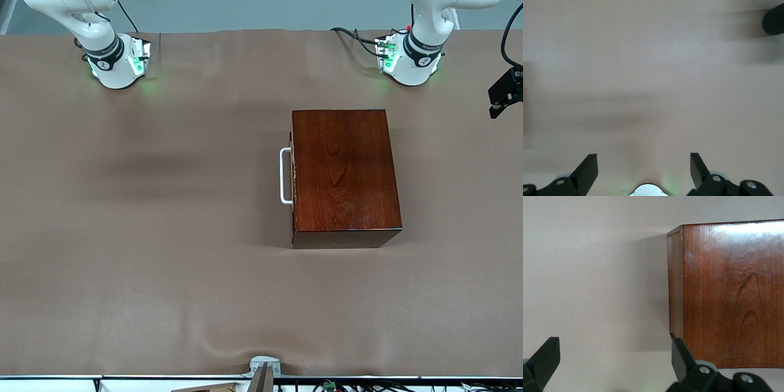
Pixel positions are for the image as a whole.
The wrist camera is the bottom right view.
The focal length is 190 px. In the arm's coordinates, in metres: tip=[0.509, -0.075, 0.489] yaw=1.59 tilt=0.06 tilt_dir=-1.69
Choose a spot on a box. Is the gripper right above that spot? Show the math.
Box: pixel (730, 294)
Where the gripper would land: (633, 282)
Gap right in the picture ~ 0.228 m
Gap up in the picture ~ -0.005 m
Picture right, in the arm's axes = (cos(yaw), sin(yaw)) = (cos(1.59), sin(1.59)) = (-0.019, 1.000)
Picture up, in the arm's axes = (-sin(yaw), cos(yaw)) = (-1.000, -0.019)
Move = gap right * picture right + gap up * picture up = 0.228 * (-0.019, 1.000) + (-0.005) * (-1.000, -0.019) = (0.001, 0.228) m
Target = tip + move = (0.509, -0.075) + (0.001, 0.228) = (0.510, 0.153) m
Distance to move = sqrt(0.001**2 + 0.228**2) = 0.228 m
Lined up (within 0.02 m)? 0.228 >= 0.02, so no
